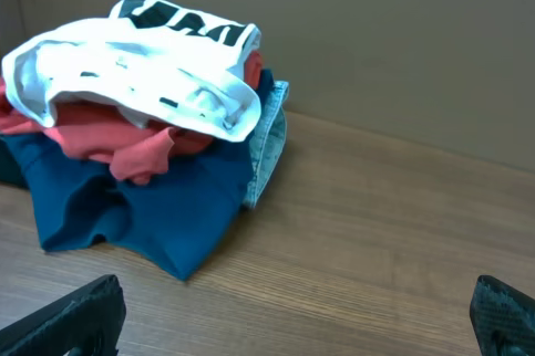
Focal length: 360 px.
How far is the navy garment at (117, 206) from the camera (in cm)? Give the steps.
True size ≈ 17.4 cm
Endpoints: (34, 204), (239, 209)
Size in pixels = √((239 - 34)² + (209 - 204)²) = 205 px
Distance = focal length × true size / size in pixels = 360 × 17.4 / 205 = 30.6 cm
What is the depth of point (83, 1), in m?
0.575
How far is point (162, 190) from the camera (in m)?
0.304
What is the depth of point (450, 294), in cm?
34.6
